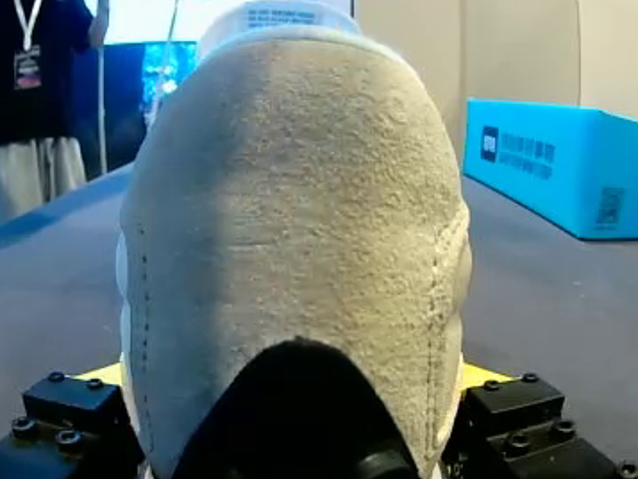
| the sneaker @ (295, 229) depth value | 66 mm |
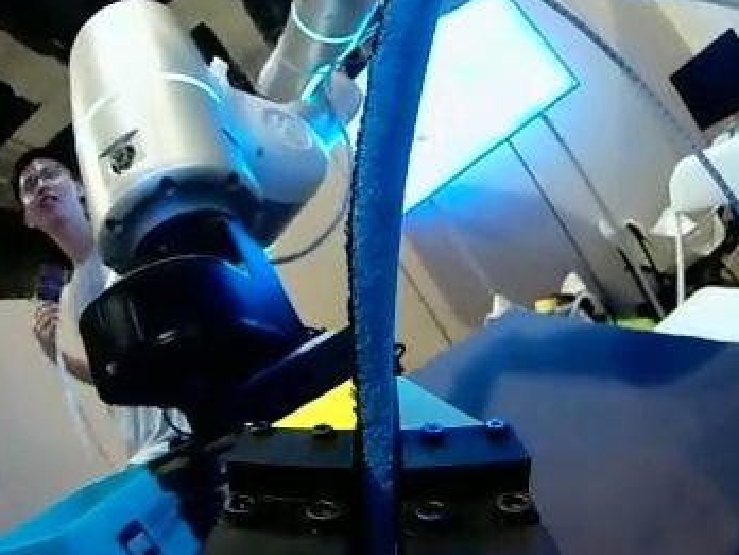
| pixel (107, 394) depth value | 166 mm |
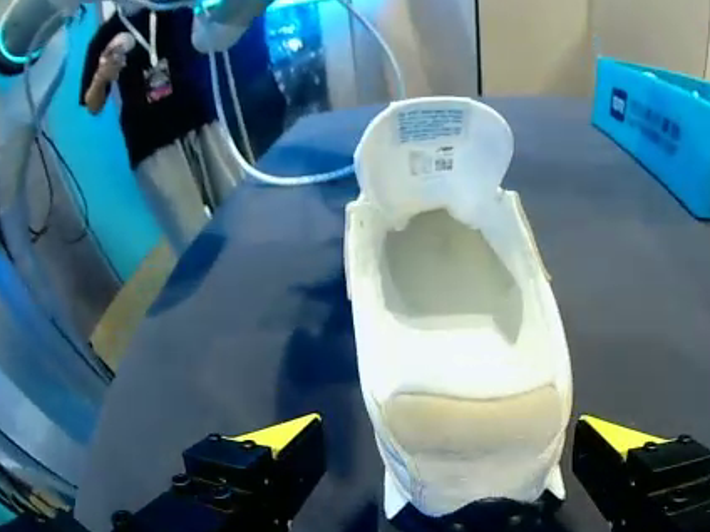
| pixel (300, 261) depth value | 348 mm |
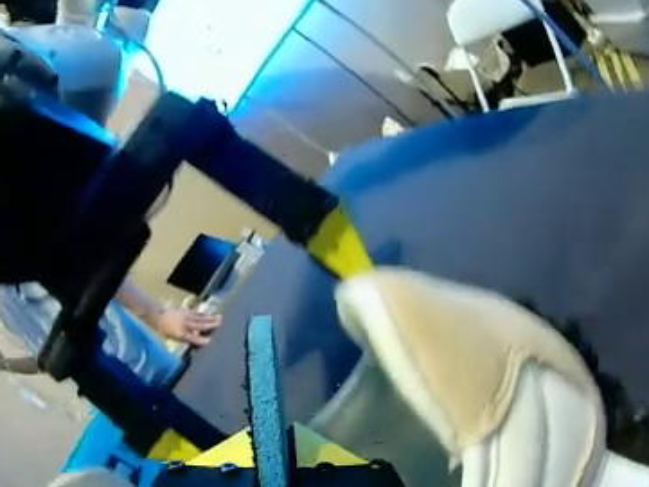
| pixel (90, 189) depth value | 119 mm |
